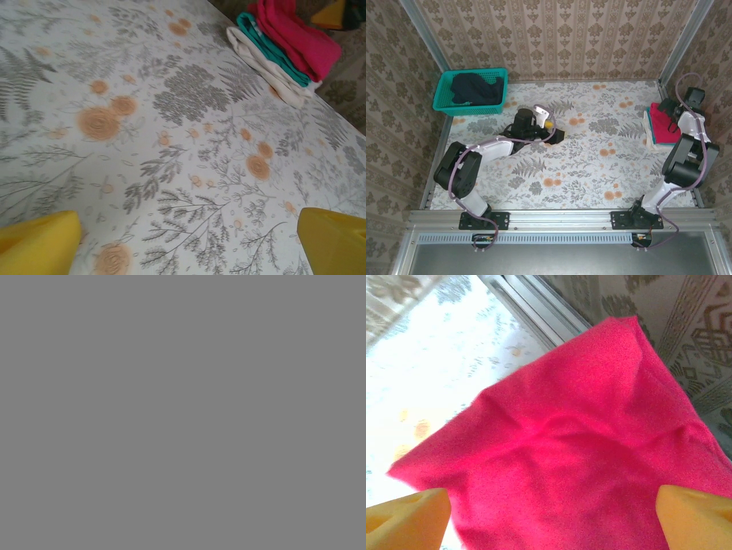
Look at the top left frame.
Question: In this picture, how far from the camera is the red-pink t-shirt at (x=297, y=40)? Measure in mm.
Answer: 404

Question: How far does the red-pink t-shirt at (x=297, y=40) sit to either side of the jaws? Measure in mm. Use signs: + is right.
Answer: +203

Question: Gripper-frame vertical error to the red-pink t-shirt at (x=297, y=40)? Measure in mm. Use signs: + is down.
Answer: -56

